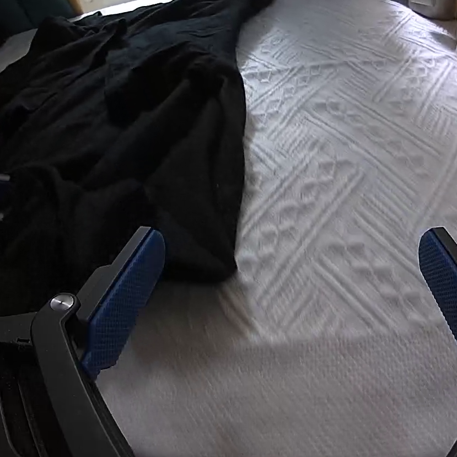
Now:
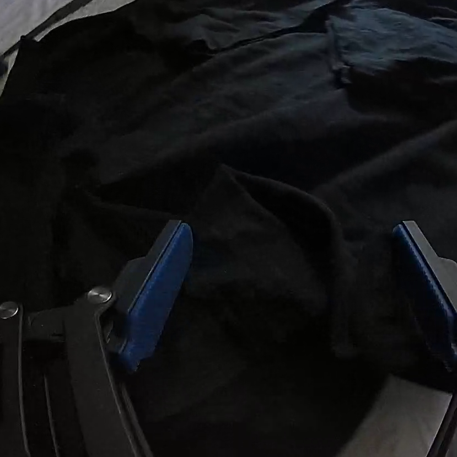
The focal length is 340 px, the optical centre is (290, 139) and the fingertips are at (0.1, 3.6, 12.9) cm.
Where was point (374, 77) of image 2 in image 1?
[124, 84]
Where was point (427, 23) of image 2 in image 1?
[182, 22]
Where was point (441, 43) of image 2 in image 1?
[180, 33]
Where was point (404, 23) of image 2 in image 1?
[163, 31]
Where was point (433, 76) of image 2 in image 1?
[166, 62]
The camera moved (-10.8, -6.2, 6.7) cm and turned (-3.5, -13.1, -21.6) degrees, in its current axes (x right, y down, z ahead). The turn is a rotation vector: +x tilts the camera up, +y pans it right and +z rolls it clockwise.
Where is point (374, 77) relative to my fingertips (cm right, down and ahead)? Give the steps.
Match in image 1: (124, 84)
Lens distortion: too large to triangulate
Depth ≈ 20.9 cm
Right of the camera ≈ 5.3 cm
Down from the camera ≈ -4.0 cm
Offset = (right, down, depth) − fingertips = (5.3, -4.0, 20.9) − (0.1, 3.6, 12.9) = (5.2, -7.6, 8.0) cm
Would closing now pinch that exact spot? no
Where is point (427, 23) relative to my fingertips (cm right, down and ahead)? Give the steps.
Match in image 1: (182, 22)
Lens distortion: too large to triangulate
Depth ≈ 28.2 cm
Right of the camera ≈ 12.6 cm
Down from the camera ≈ -10.7 cm
Offset = (right, down, depth) − fingertips = (12.6, -10.7, 28.2) − (0.1, 3.6, 12.9) = (12.5, -14.3, 15.3) cm
Would closing now pinch that exact spot? no
